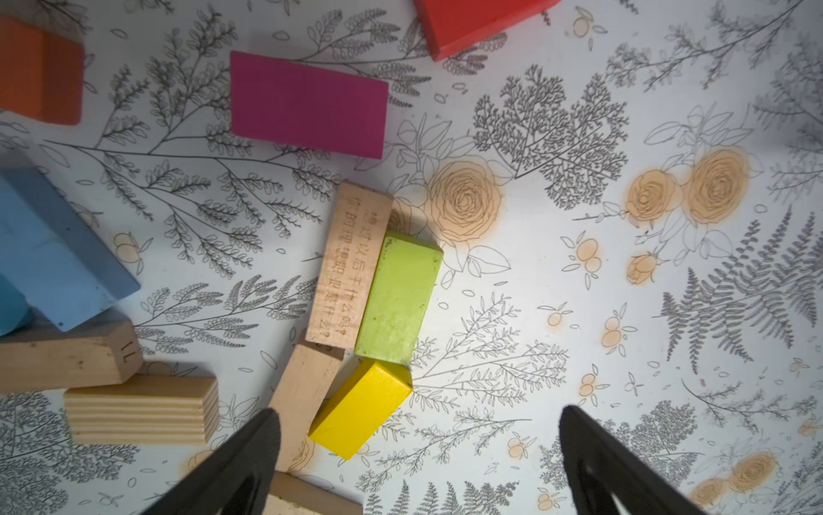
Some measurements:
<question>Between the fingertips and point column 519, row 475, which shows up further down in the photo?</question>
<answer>point column 519, row 475</answer>
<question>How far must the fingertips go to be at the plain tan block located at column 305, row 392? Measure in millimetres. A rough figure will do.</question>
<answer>82</answer>
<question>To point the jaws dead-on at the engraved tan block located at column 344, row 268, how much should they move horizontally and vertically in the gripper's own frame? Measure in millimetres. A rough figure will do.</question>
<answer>33 to the left; 22 up</answer>
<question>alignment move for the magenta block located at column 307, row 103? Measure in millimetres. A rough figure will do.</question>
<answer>43 to the left; 87 up</answer>
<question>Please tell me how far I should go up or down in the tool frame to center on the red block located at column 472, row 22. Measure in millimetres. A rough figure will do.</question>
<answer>113 up</answer>
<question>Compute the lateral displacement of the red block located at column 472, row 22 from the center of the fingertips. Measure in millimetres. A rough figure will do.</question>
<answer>22 to the right</answer>
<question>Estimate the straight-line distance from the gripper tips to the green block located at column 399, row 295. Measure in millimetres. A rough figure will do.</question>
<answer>57</answer>
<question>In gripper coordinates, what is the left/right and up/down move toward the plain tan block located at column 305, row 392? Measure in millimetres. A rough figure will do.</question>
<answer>58 to the left; 39 down</answer>
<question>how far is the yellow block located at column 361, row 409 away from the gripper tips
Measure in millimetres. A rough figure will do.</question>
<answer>74</answer>
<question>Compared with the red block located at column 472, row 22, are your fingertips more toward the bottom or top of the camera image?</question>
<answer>bottom</answer>
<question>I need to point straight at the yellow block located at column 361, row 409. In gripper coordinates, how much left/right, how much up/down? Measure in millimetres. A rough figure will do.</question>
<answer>30 to the left; 53 down</answer>
